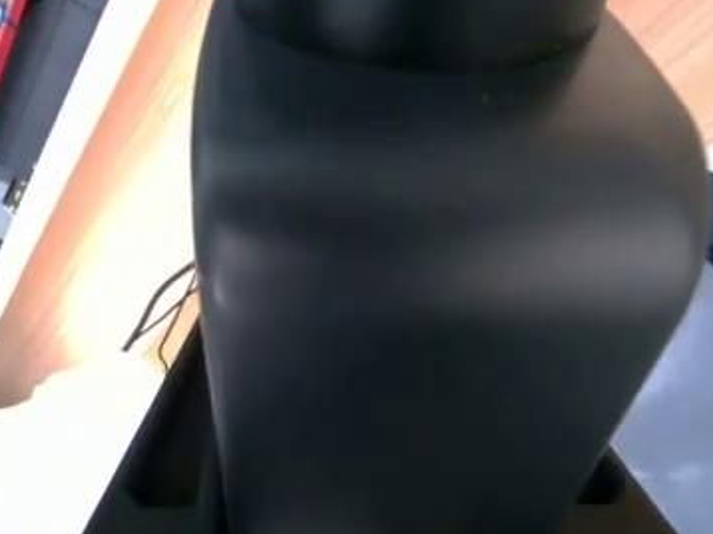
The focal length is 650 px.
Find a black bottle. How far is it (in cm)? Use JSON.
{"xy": [451, 180], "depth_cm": 4.5}
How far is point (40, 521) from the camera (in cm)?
31.1
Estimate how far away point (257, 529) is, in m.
0.07
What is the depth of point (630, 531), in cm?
7.9
